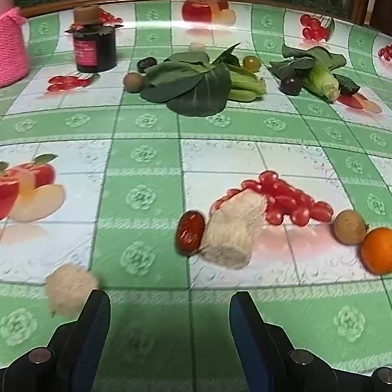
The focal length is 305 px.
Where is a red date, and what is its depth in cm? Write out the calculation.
Pixel: (190, 233)
Edges: (182, 255), (196, 210)
Apparent span = √((196 − 182)² + (255 − 210)²) = 47 px
True span ≈ 2.8 cm
Distance from the camera = focal length × true span ÷ apparent span = 305 × 2.8 ÷ 47 = 18.2 cm
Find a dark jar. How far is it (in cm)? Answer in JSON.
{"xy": [95, 43], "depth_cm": 32.4}
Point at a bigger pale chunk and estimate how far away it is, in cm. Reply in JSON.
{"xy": [232, 235], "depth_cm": 16.1}
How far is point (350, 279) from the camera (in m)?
0.173
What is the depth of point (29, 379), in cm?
6.6
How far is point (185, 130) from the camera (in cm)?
26.7
